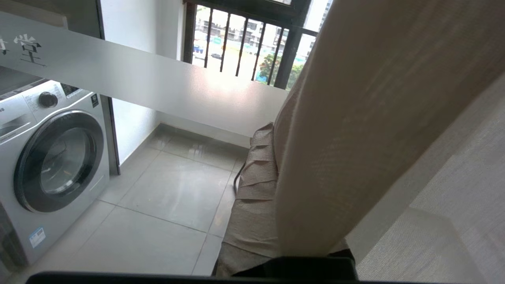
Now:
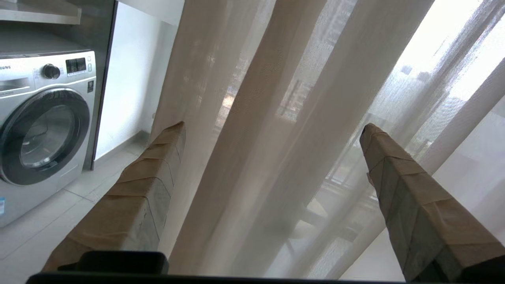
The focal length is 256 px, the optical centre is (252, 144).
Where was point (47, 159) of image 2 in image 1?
[70, 182]
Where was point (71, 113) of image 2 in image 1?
[82, 133]
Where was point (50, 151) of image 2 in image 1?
[71, 173]
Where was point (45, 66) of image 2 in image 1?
[40, 96]
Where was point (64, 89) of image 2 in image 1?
[67, 112]
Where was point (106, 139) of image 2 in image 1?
[126, 142]
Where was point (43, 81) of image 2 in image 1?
[43, 112]
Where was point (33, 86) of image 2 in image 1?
[34, 120]
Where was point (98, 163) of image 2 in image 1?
[124, 166]
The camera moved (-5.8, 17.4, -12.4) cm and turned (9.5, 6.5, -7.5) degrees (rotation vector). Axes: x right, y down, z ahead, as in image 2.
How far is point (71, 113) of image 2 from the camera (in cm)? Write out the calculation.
Match in image 1: (82, 133)
Lens distortion: small
With the camera's turn undone = (82, 133) rotated by (-9.5, -6.5, 7.5) degrees = (37, 150)
Shift in y = 150 - 113 = 37 px
Pixels from centre = 150 - 144 = 6 px
Depth = (focal length · move down - pixels from centre · move ahead) / shift = (256 · 17.4 - 6 · (-12.4)) / 37 = (4454.4 - (-74.4)) / 37 = 4528.8 / 37 = 122.4 cm
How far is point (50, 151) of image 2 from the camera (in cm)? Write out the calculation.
Match in image 1: (71, 173)
Lens distortion: small
With the camera's turn undone = (71, 173) rotated by (-9.5, -6.5, 7.5) degrees = (12, 193)
Shift in y = 193 - 151 = 42 px
Pixels from centre = 193 - 144 = 49 px
Depth = (focal length · move down - pixels from centre · move ahead) / shift = (256 · 17.4 - 49 · (-12.4)) / 42 = (4454.4 - (-607.6)) / 42 = 5062 / 42 = 120.5 cm
